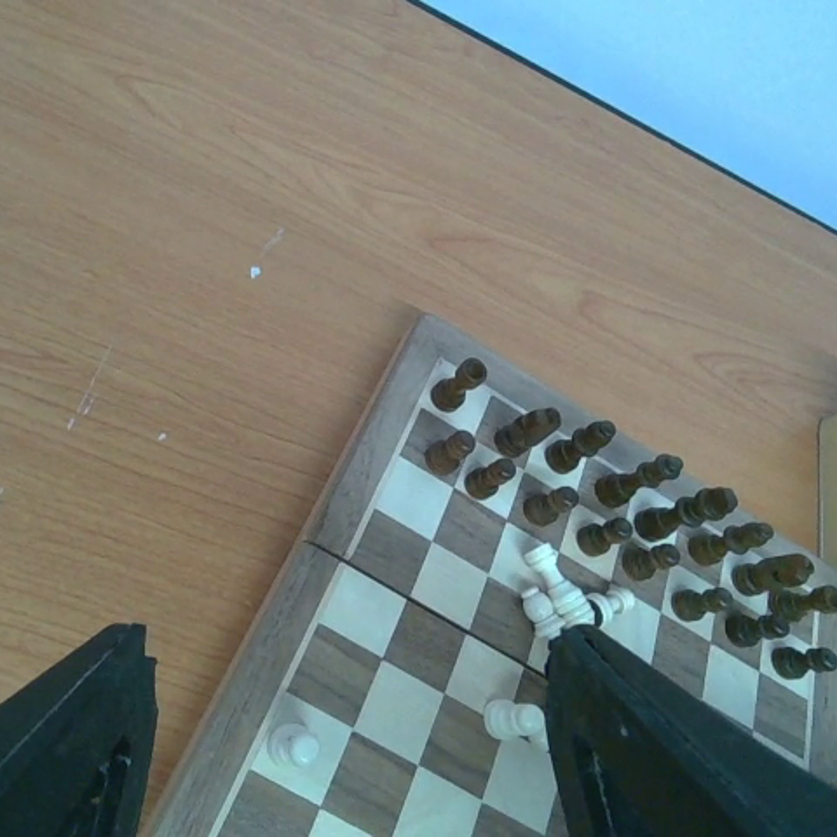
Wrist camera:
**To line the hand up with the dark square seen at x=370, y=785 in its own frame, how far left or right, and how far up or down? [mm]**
right 8 millimeters; down 166 millimeters

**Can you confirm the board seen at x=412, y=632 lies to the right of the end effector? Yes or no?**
yes

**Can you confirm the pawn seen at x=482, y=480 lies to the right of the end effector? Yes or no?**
yes

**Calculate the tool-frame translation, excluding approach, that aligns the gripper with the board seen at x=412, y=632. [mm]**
right 26 millimeters; down 132 millimeters

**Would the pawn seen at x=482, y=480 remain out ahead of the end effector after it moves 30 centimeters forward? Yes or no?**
no

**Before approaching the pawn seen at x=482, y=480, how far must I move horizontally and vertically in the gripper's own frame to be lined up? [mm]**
right 61 millimeters; down 87 millimeters

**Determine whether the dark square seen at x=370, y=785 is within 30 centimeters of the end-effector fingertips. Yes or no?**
yes

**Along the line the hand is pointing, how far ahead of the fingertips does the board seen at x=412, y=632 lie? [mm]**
154 millimeters

